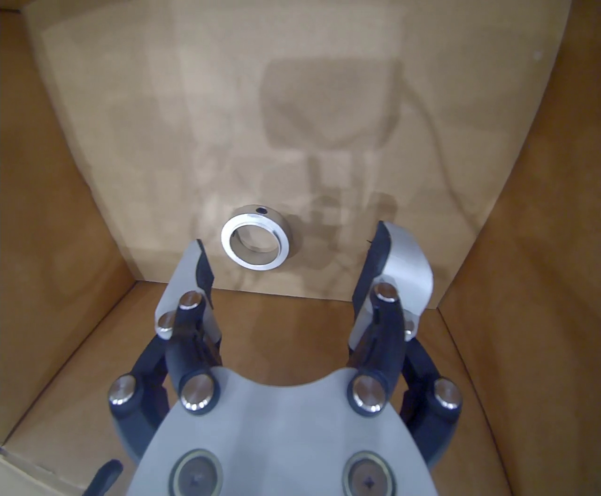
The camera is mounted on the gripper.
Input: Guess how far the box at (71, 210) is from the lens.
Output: Approximately 15.9 centimetres
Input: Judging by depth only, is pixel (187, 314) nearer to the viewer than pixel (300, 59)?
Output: Yep
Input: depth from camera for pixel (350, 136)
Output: Approximately 12.2 centimetres
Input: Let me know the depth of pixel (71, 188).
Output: Approximately 15.7 centimetres
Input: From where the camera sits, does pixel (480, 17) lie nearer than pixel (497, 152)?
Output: Yep
